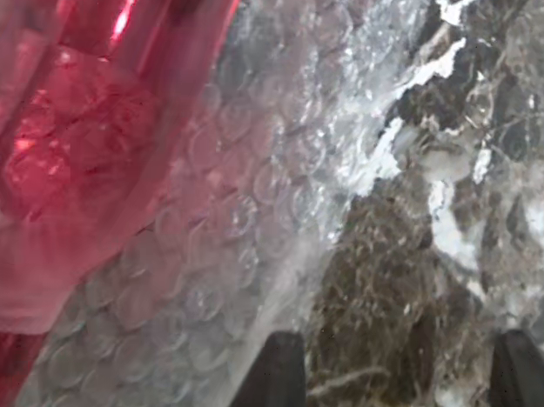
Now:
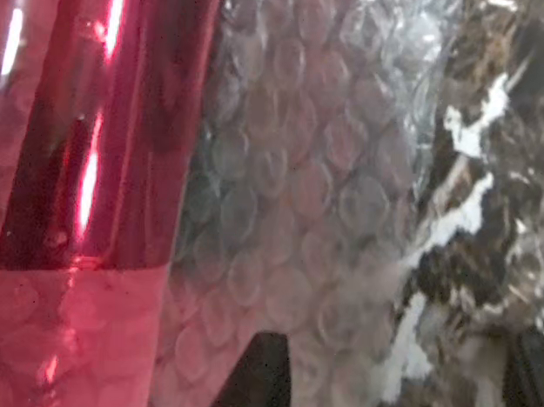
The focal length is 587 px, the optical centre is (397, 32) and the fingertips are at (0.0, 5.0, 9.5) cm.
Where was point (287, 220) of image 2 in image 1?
[307, 51]
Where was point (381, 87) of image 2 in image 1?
out of view
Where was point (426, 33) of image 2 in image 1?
out of view
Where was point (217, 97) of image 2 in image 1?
out of view
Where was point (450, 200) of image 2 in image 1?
[432, 53]
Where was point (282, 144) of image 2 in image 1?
out of view
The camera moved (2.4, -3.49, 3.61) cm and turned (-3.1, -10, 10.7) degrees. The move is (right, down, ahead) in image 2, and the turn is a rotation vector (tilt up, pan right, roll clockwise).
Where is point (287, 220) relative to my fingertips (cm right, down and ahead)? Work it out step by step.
Same point in image 1: (307, 51)
Lens distortion: small
Corrected for the turn = (307, 51) rotated by (3.1, 10, -10.7) degrees = (412, 26)
Shift in y = 26 - 220 = -194 px
Pixels from centre = 26 - 32 = -6 px
Depth = (focal length * move down - pixels from centre * move ahead) / shift = (587 * (-3.49) - (-6) * 3.61) / (-194) = (-2048.63 - (-21.66)) / (-194) = -2026.97 / (-194) = 10.4 cm
Right of the camera ~ -2.0 cm
Down from the camera ~ 3.1 cm
From the fingertips = (right, down, depth) - fingertips = (-2.0, 3.1, 10.4) - (0.0, 5.0, 9.5) = (-2.0, -1.9, 0.9) cm
Between the fingers? no
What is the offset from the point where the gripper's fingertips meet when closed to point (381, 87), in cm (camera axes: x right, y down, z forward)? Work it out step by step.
Same point in image 1: out of view, so can't triangulate
Depth ~ 11.0 cm
Right of the camera = (x - centre x) * depth / focal length = (381 - 397) * 11.0 / 587 = -0.3 cm
Down from the camera = (y - centre y) * depth / focal length = (87 - 32) * 11.0 / 587 = 1.0 cm
From the fingertips = (right, down, depth) - fingertips = (-0.3, 1.0, 11.0) - (0.0, 5.0, 9.5) = (-0.3, -4.0, 1.5) cm
Between the fingers? no
